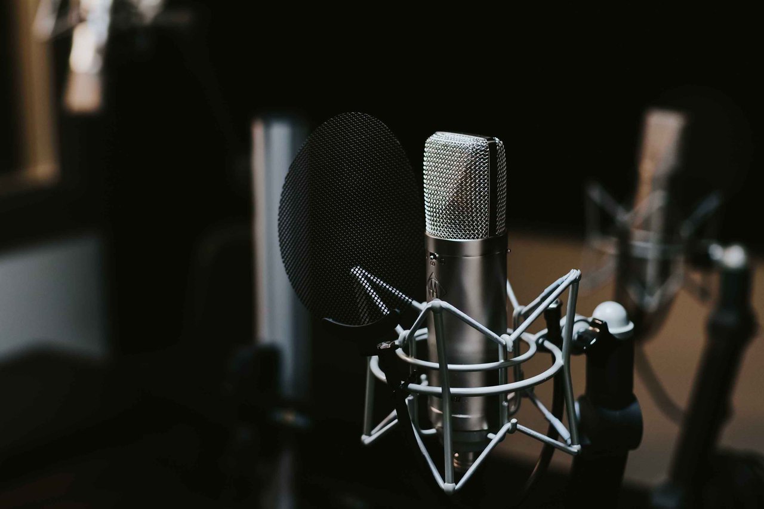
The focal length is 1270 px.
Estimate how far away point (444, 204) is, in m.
0.73
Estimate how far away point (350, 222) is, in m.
0.74
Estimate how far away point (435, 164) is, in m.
0.75
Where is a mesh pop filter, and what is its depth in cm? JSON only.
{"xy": [352, 222], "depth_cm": 74.4}
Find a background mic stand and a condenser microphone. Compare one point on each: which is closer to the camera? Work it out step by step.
Background mic stand: pixel (714, 387), depth ≈ 130.6 cm
Condenser microphone: pixel (465, 274), depth ≈ 72.2 cm
Depths: 72.2 < 130.6
Answer: condenser microphone
